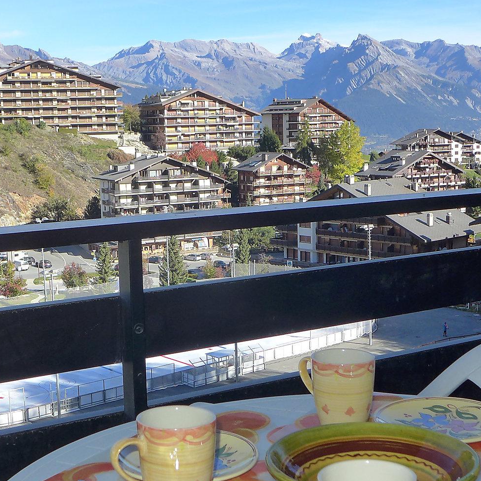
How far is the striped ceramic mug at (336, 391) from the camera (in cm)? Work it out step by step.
Edge pixels: (298, 369), (374, 369)
Physical span ≈ 8.5 cm
Apparent span = 374 − 298 = 76 px
Focal length ≈ 730 px
Distance from the camera = focal length × physical span / apparent span = 730 × 8.5 / 76 = 81.6 cm
